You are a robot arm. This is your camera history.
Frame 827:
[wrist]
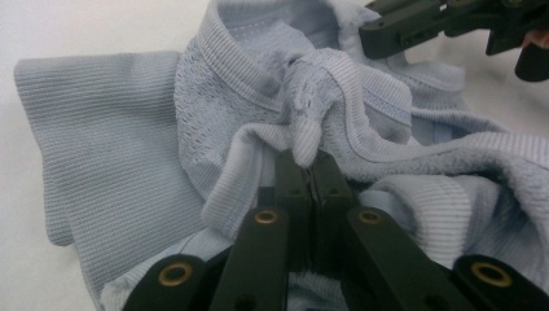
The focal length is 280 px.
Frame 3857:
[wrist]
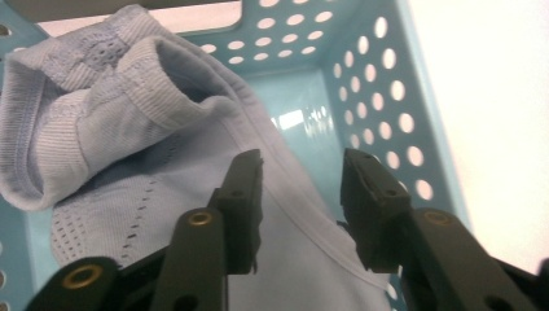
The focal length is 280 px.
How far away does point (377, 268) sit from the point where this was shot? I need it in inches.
Roughly 3.1in
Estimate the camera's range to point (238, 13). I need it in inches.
Roughly 4.9in
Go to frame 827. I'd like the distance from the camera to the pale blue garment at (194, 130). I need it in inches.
Roughly 4.3in
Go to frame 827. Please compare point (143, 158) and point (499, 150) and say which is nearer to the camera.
Point (499, 150)
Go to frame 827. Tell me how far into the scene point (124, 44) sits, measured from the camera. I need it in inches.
Roughly 6.3in
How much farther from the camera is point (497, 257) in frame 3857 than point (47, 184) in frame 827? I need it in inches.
4.6in
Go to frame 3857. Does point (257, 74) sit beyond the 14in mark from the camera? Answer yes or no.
No
